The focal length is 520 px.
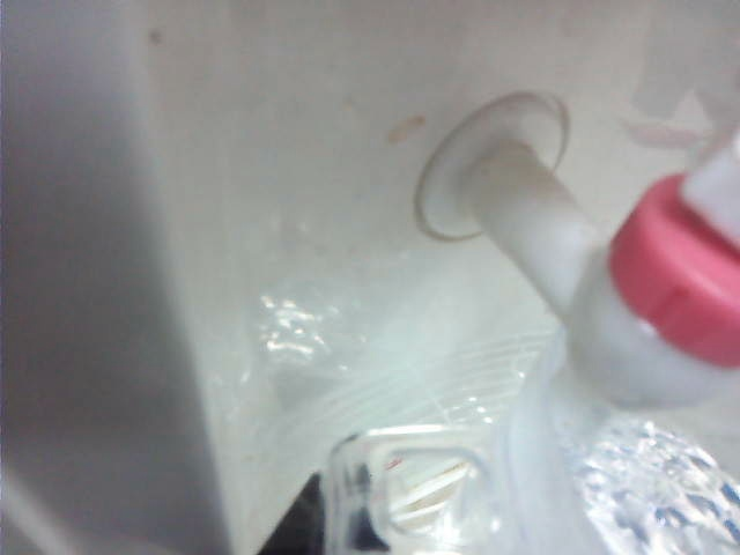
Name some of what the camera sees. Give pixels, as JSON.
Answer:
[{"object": "red collar", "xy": [682, 279]}]

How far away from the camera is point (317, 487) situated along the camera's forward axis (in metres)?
0.090
